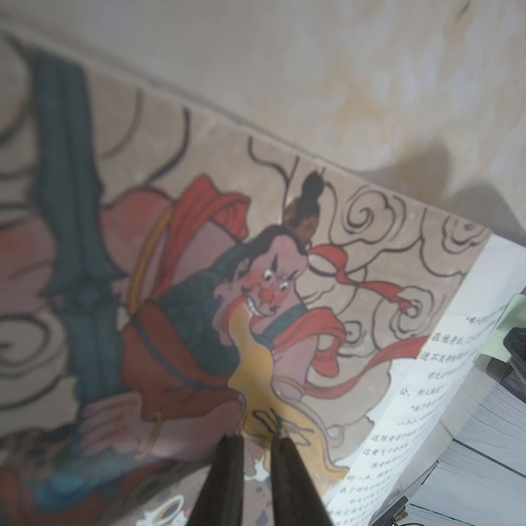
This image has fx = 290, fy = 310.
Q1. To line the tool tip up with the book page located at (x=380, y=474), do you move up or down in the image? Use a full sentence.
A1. The gripper, to aim squarely at the book page located at (x=380, y=474), must move in the image down.

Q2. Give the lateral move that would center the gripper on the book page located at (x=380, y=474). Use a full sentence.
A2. The lateral move that lines the hand up with the book page located at (x=380, y=474) is 71mm to the right.

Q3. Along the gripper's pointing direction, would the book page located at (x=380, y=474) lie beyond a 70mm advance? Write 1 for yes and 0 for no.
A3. 0

